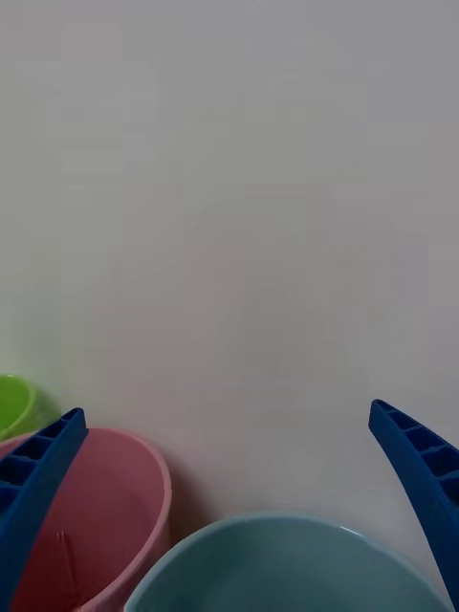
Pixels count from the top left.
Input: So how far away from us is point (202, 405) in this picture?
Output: It's 27.1 cm away.
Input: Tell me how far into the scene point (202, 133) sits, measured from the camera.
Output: The camera is 21.6 cm from point (202, 133).
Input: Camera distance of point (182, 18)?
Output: About 20.5 cm.
